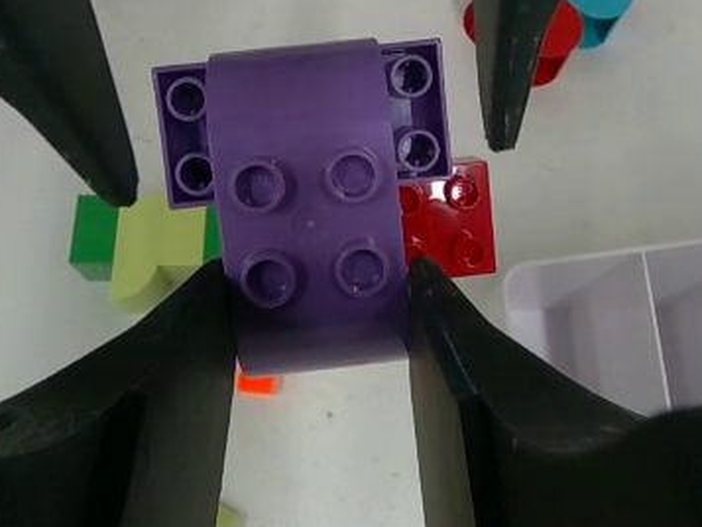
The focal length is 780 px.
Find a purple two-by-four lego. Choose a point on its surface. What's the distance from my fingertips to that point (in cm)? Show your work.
Where the fingertips would meet: at (324, 277), depth ≈ 14.9 cm
Purple two-by-four lego: at (297, 136), depth ≈ 13.5 cm
Forward = object depth - fingertip depth = 13.5 - 14.9 = -1.4 cm
Right of the fingertips ≈ -0.4 cm
Down from the fingertips ≈ -2.6 cm
Straight-line distance = sqrt(forward^2 + right^2 + down^2) = sqrt((-1.4)^2 + (-0.4)^2 + (-2.6)^2) = 3.0 cm
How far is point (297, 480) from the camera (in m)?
0.332
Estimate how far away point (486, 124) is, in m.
0.186
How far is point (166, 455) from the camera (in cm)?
8.8
